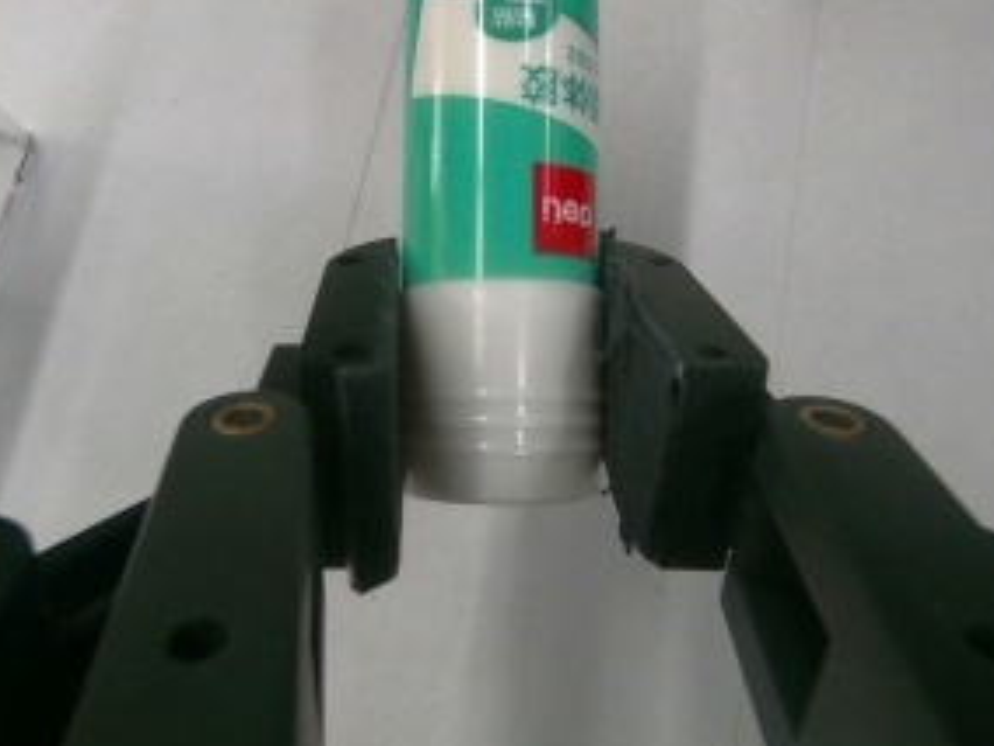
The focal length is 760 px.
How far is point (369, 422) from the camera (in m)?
0.071
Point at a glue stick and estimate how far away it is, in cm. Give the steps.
Pixel: (502, 19)
Edges: (404, 231), (596, 231)
Size in pixels = 596 − 404 = 192 px
Real size ≈ 2.1 cm
Distance from the camera = focal length × real size ÷ size in pixels = 760 × 2.1 ÷ 192 = 8.3 cm
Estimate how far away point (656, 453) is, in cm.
7.2
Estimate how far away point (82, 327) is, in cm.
17.6
